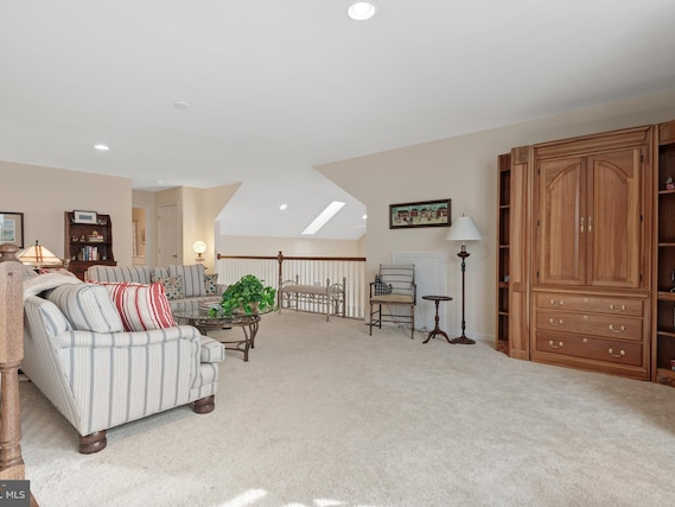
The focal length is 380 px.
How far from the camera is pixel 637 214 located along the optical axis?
3.26m

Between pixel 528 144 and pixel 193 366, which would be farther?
pixel 528 144

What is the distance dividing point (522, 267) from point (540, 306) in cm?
40

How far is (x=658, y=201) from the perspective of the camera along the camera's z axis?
330 cm

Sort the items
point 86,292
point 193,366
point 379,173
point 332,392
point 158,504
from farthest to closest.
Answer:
1. point 379,173
2. point 332,392
3. point 193,366
4. point 86,292
5. point 158,504

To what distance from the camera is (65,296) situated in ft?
6.69

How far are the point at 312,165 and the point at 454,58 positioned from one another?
3.66 metres

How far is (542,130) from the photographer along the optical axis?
4.16 meters

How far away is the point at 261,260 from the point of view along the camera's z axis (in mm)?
7451

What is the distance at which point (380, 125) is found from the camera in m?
4.33

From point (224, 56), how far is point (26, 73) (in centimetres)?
162

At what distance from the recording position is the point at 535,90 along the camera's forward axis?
11.3ft

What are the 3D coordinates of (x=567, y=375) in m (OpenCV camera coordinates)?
(1.97, 1.05, 3.36)

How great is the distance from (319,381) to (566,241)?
2.58 meters

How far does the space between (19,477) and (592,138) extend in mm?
4348

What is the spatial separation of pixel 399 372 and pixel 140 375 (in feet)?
6.94

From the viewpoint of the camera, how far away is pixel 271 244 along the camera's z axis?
33.6 ft

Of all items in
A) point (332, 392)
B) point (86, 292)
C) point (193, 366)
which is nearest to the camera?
point (86, 292)

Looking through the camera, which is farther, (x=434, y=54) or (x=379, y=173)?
(x=379, y=173)

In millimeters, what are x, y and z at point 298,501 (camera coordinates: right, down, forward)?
(-170, 1069, 1654)

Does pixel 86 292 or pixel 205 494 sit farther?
pixel 86 292

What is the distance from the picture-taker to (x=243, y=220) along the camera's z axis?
29.0ft

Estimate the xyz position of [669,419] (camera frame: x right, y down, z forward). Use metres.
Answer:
(2.12, 1.06, 2.52)
